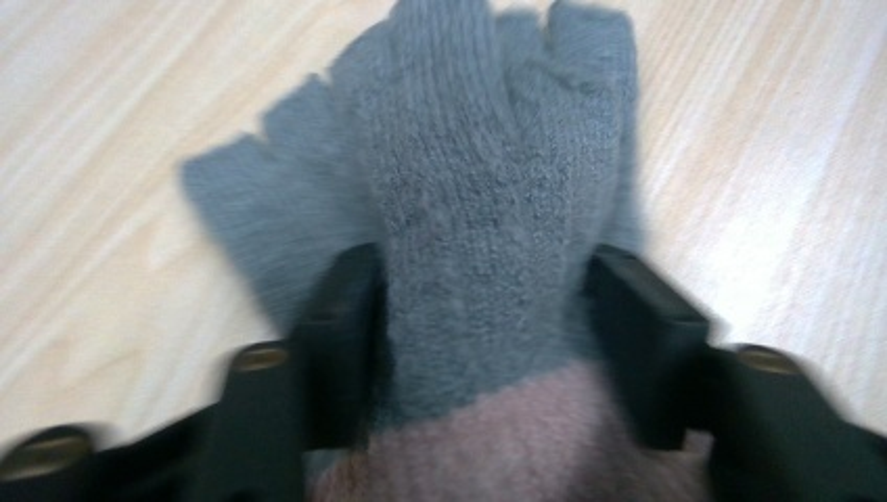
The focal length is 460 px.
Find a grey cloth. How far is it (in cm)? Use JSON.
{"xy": [450, 155], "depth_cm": 9.3}
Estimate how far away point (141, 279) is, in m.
0.127
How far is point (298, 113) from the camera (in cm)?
12.0
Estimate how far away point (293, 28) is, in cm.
14.6
